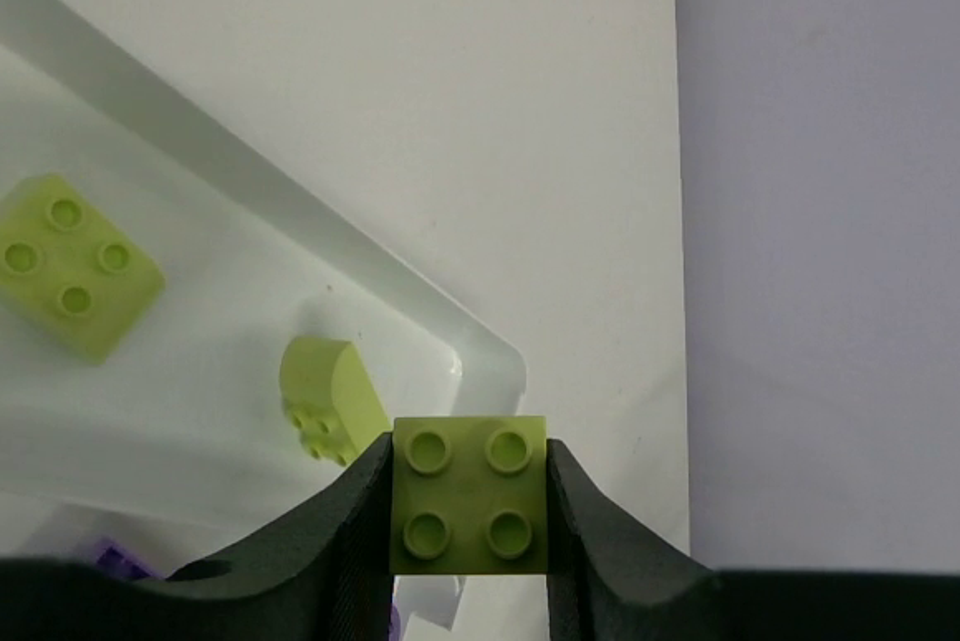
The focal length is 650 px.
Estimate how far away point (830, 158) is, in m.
0.54
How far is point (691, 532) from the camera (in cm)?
73.4
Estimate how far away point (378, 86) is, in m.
0.28
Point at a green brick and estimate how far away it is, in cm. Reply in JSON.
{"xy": [467, 472], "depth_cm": 12.8}
